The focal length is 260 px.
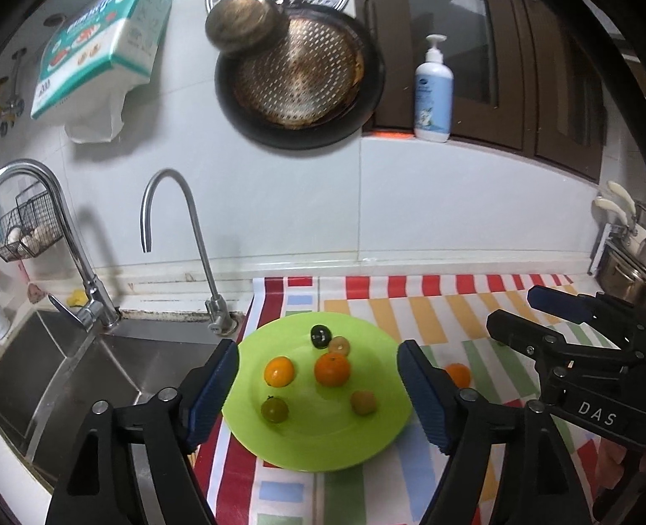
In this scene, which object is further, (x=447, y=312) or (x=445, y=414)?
(x=447, y=312)

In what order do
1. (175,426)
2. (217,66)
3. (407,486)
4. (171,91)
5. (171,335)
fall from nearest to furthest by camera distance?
(175,426) → (407,486) → (217,66) → (171,91) → (171,335)

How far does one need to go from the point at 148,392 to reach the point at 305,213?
362 millimetres

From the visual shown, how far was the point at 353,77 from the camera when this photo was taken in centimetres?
25.6

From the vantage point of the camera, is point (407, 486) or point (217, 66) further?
point (217, 66)

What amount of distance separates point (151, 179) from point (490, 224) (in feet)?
1.70

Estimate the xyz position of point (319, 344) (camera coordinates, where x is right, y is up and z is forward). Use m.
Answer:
(-0.005, -0.101, 0.311)

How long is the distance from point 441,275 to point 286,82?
15.63 inches

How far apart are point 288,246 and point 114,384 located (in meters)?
0.38

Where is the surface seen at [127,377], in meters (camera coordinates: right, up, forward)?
(-0.306, -0.175, 0.287)

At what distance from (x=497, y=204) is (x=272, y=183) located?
1.298ft

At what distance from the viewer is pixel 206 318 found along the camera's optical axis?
0.40 metres

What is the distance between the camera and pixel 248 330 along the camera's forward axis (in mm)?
363

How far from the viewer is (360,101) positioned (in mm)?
280

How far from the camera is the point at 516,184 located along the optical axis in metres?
0.36

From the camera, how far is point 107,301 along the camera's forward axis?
1.201 ft

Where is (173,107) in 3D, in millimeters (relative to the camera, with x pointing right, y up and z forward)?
(-226, 241, 293)

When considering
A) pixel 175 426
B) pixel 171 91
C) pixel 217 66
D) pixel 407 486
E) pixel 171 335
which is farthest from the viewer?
pixel 171 335

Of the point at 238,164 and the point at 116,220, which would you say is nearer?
the point at 238,164

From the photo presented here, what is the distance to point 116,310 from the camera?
1.311ft

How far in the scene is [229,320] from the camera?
381 millimetres

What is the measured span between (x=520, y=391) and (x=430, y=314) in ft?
0.63

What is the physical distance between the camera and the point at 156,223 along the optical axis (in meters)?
0.39
